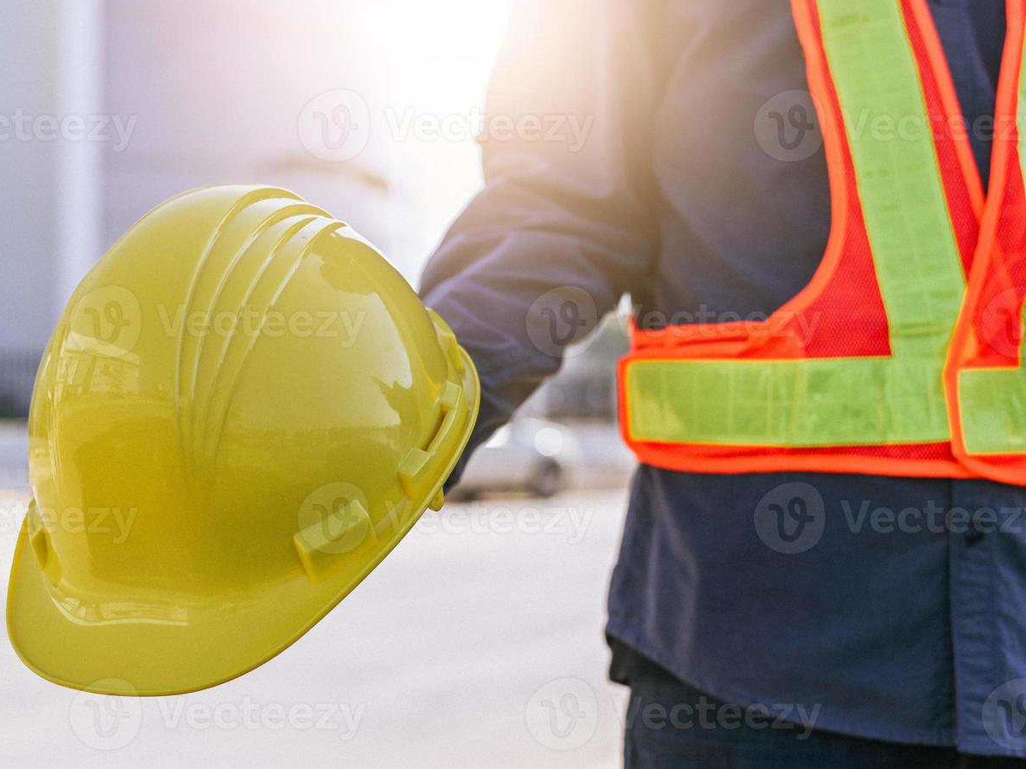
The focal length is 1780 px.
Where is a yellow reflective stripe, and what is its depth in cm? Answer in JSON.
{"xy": [787, 403], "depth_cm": 95.6}
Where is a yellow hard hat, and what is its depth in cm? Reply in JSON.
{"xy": [224, 445], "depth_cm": 88.1}
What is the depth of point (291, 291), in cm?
90.1
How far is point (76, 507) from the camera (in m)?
0.912
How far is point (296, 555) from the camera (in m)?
0.913
